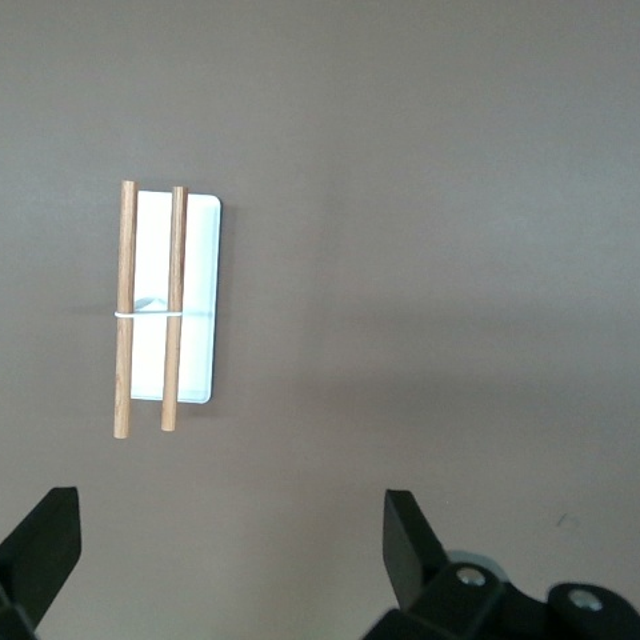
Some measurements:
gripper lateral delta to the rack at <174, 311>: Left by 7.9 cm.
vertical fingertip jog to the rack at <174, 311> in wrist frame: Up by 4.6 cm.
the rack at <174, 311> along-axis offset from the gripper tips: 35.0 cm.
